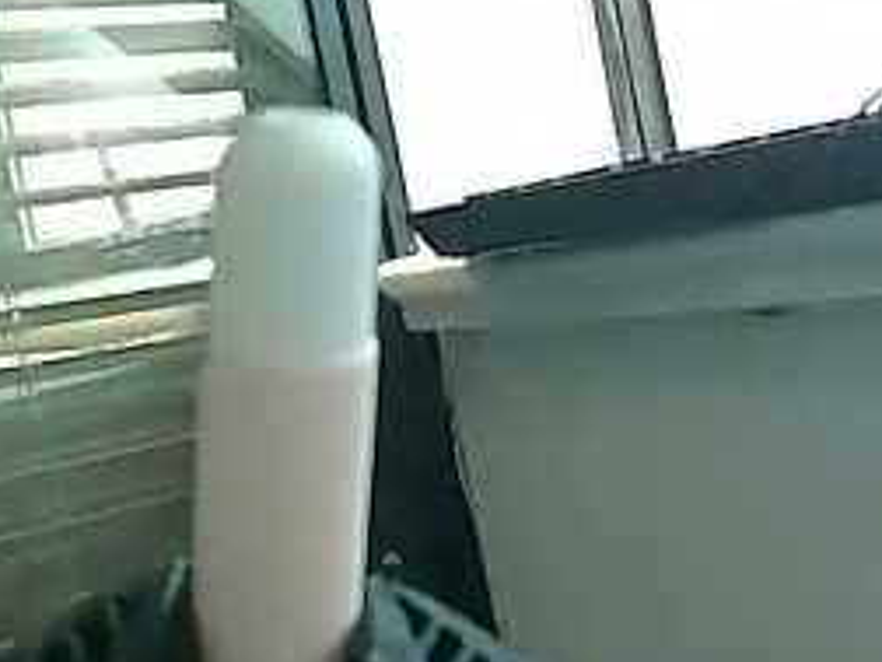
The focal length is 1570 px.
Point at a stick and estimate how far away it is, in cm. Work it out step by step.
Pixel: (292, 390)
Edge pixels: (199, 628), (349, 636)
Size in pixels = √((349 − 199)² + (636 − 628)²) = 150 px
Physical size ≈ 1.1 cm
Depth = focal length × physical size ÷ size in pixels = 1570 × 1.1 ÷ 150 = 11.5 cm
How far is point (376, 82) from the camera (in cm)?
75.4
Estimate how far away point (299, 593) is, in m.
0.114
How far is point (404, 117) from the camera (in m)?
0.767
